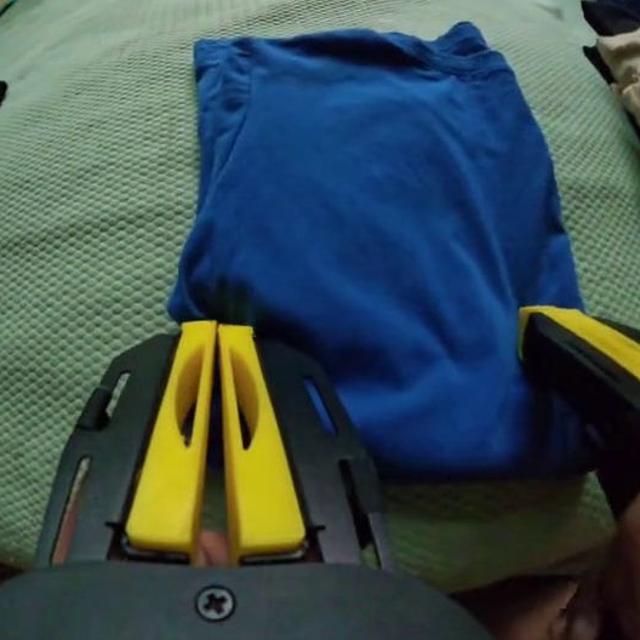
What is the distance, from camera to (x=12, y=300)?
0.208 meters

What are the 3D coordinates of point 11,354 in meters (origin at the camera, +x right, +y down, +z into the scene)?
(-0.245, 0.025, 0.194)

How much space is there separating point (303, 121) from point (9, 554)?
0.443 m

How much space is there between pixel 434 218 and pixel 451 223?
13 millimetres

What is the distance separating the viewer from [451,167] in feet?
0.798

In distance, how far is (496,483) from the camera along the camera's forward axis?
0.634 feet

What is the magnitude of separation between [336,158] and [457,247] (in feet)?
0.333

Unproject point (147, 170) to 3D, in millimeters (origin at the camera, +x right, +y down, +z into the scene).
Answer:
(-139, -132, 248)

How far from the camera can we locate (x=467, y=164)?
0.811ft

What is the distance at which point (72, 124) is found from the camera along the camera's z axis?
0.851 ft

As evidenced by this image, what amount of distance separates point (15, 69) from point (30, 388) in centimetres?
56.3

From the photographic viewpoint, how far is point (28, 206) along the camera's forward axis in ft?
0.750

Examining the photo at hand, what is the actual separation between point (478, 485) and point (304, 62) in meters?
0.363

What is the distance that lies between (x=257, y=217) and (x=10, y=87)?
19.56 inches

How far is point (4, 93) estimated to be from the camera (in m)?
0.279

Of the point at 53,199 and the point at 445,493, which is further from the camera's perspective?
the point at 53,199

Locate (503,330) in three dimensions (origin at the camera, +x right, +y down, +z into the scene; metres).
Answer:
(0.118, 0.005, 0.206)

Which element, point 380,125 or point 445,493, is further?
point 380,125

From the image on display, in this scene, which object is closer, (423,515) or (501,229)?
(423,515)

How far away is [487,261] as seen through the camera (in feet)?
0.734

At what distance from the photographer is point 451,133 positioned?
10.02 inches
